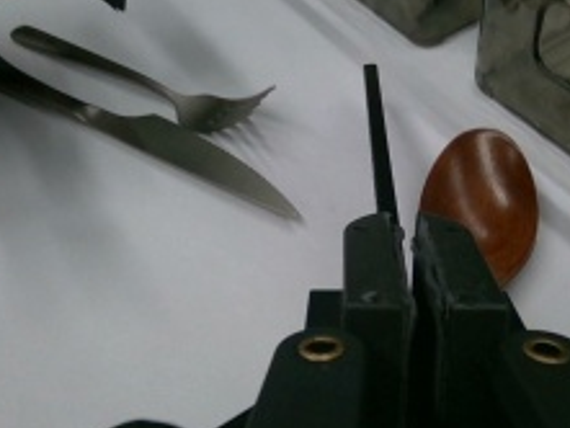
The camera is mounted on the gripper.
Report the depth value at the spot at (295, 251). Use a full sentence.

From the lens, the spot at (295, 251) is about 8.4 in away.

What's the camera's distance to the spot at (73, 256)? Use a full sentence.

Judging by eye, the spot at (73, 256) is 9.1 in from the camera.

Check the photo: how much farther is the spot at (341, 55) than the spot at (491, 155)? Use a full sentence.

How much farther the spot at (341, 55) is than the spot at (491, 155) from the camera: 3.2 in.

Is the distance from the camera to the spot at (235, 45) greater than the distance to the spot at (447, 186)?

yes

Checking: how far is the spot at (468, 204) from my camera right now? Use a full sentence.

From the viewpoint of this photo, the spot at (468, 204) is 7.4 in away.

What's the as-the-crow-flies distance from the spot at (73, 256) to the spot at (295, 251)? Use a full sentence.

The distance of the spot at (73, 256) from the spot at (295, 251) is about 3.5 in.

